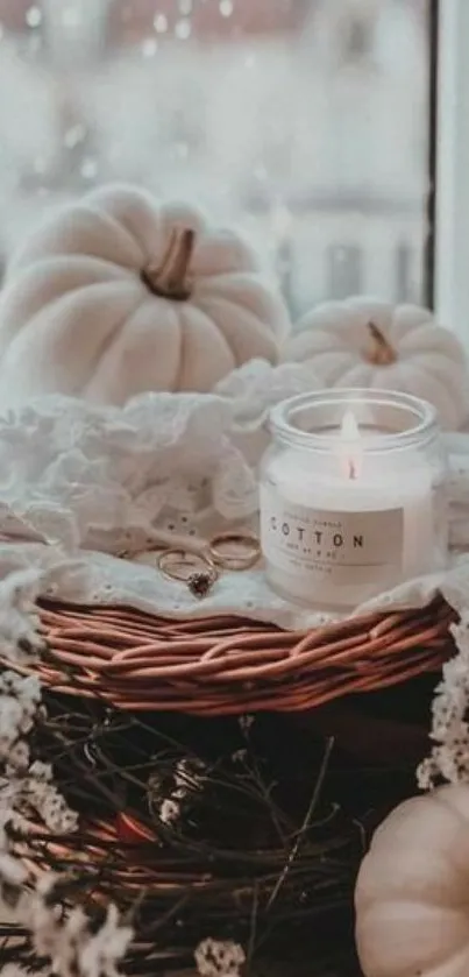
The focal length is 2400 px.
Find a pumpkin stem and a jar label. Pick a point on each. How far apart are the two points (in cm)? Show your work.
Pumpkin stem: pixel (172, 267), depth ≈ 118.4 cm
Jar label: pixel (331, 543), depth ≈ 98.4 cm
Difference in the image plane ≈ 14.9 cm
Depth difference = 118.4 - 98.4 = 20.0 cm
Distance = sqrt(difference in the image plane^2 + depth difference^2) = sqrt(14.9^2 + 20.0^2) = 24.9 cm
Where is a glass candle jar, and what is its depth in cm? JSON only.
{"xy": [352, 496], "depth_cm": 98.5}
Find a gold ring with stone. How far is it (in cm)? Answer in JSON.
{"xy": [189, 570], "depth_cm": 105.5}
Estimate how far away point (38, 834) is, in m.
0.99
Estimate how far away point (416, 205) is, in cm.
138.2
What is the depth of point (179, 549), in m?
1.08
